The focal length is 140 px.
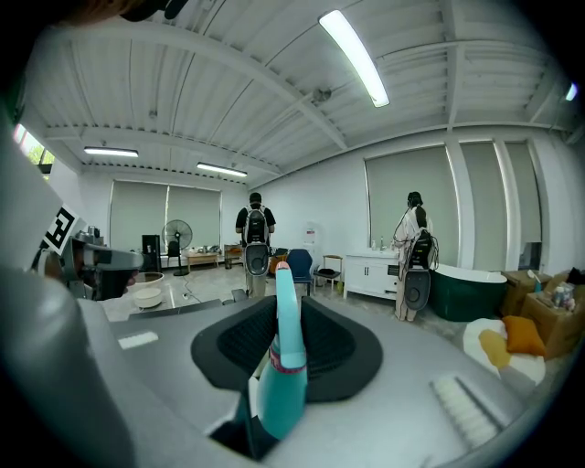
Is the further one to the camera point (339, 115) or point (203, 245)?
point (203, 245)

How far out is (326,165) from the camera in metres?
2.814

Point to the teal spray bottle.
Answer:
(281, 385)

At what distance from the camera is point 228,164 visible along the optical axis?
311.0 centimetres

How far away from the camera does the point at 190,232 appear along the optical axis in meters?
3.070

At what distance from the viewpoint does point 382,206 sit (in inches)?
83.20

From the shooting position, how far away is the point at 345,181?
253.8 centimetres

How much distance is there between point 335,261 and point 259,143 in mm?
2596

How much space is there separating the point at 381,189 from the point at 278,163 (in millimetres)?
2388

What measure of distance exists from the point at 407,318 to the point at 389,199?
180.5 cm

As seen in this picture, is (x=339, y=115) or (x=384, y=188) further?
(x=384, y=188)

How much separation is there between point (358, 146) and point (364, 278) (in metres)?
2.216

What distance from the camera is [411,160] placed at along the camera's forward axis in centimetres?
173.6

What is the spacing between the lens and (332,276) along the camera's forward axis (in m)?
2.001

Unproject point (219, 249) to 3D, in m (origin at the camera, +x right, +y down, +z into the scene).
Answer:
(-2.230, 0.644, 4.079)

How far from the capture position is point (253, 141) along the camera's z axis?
7.342ft

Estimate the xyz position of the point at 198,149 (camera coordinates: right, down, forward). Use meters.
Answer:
(-1.684, -1.478, 2.065)

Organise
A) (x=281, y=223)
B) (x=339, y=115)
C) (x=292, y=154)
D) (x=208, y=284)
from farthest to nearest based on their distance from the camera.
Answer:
(x=281, y=223) → (x=292, y=154) → (x=208, y=284) → (x=339, y=115)
